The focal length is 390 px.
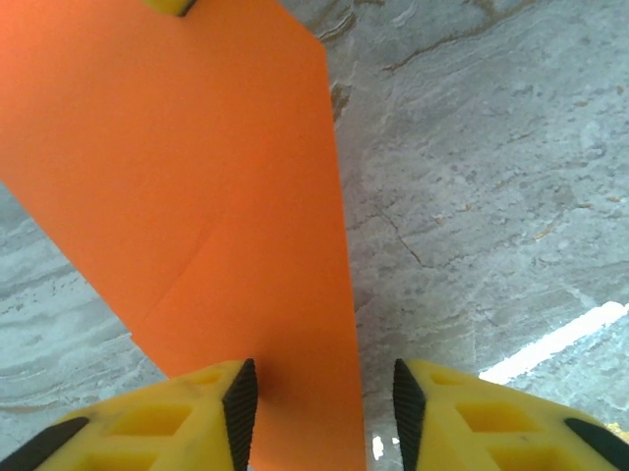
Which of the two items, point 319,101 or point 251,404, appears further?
point 319,101

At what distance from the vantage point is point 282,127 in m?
0.111

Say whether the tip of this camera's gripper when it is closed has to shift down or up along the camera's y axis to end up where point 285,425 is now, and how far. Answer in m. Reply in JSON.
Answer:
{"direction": "down", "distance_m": 0.021}

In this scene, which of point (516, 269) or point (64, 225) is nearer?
point (516, 269)

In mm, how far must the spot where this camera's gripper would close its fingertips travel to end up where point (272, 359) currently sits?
25

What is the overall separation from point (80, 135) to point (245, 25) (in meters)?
0.062

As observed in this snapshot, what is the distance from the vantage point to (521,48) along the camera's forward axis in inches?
4.01

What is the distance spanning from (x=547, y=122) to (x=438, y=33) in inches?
1.49

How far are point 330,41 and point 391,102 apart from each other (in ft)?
0.082

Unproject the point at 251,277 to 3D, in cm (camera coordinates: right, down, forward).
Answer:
(-2.0, 1.2, 11.4)

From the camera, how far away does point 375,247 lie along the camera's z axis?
0.109m

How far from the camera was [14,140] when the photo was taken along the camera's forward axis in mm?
125

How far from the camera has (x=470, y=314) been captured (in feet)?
0.345

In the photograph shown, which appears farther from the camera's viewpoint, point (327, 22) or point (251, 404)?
point (327, 22)

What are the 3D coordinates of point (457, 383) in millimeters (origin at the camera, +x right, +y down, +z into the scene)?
(27, 29, 75)

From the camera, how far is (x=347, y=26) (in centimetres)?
10.9

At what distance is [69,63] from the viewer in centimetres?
12.0

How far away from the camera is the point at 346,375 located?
110 mm

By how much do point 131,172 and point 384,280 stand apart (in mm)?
84

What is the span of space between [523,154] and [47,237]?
0.148 metres

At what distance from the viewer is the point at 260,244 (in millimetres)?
113

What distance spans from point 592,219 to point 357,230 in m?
0.062

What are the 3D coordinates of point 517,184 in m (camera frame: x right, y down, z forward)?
(0.053, -0.014, 0.103)

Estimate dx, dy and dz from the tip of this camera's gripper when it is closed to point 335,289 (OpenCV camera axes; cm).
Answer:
(0.3, -2.0, 1.8)

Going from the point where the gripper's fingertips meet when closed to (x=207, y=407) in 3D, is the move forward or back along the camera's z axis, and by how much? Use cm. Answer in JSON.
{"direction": "back", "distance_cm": 2.7}
